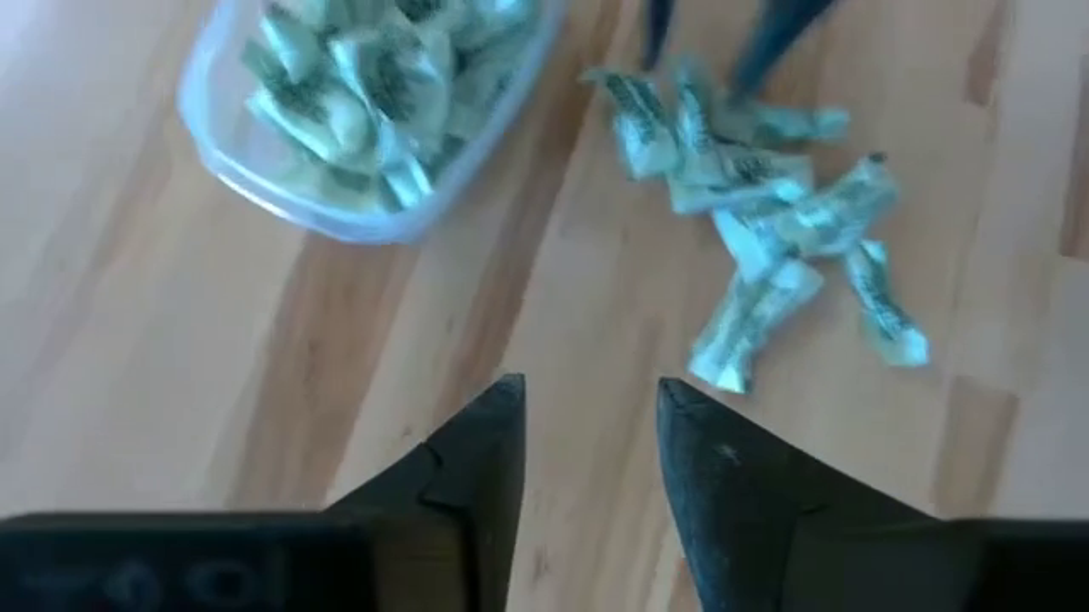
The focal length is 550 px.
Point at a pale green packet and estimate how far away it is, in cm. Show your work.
Pixel: (894, 334)
Endpoints: (854, 246), (910, 367)
Size in pixels = √((910 - 854)² + (367 - 246)²) = 133 px
Actual size ≈ 5.4 cm
Depth = focal length × actual size / size in pixels = 550 × 5.4 / 133 = 22.3 cm
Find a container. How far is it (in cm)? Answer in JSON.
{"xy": [222, 82], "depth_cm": 19.2}
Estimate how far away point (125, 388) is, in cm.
19.7
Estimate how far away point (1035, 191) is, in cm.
25.3
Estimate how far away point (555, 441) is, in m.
0.211
